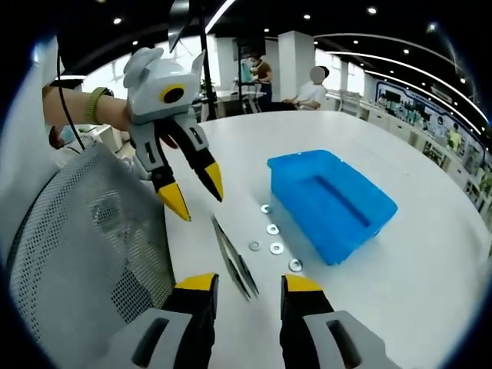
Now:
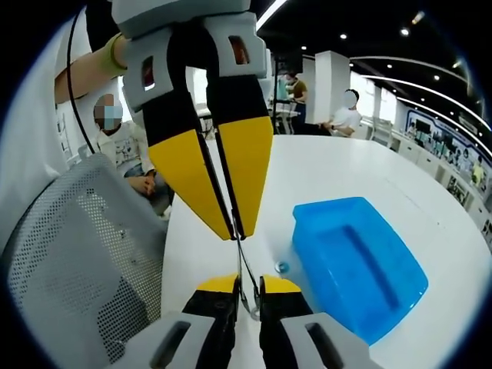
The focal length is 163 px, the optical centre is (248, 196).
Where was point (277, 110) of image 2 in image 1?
[243, 92]
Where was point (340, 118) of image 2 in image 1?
[305, 94]
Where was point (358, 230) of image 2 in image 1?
[327, 176]
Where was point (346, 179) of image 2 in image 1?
[313, 142]
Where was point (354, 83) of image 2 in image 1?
[319, 59]
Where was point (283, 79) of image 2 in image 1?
[247, 62]
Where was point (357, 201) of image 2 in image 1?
[323, 154]
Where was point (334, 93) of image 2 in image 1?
[298, 71]
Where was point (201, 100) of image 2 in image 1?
hidden
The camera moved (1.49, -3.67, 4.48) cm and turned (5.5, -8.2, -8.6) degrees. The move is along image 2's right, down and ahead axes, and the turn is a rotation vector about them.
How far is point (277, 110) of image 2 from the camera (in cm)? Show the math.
Match in image 1: (243, 92)
Lens distortion: too large to triangulate
Estimated depth ≈ 190.4 cm
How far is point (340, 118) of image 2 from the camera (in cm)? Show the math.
Match in image 1: (305, 94)
Lens distortion: too large to triangulate
Estimated depth ≈ 163.6 cm
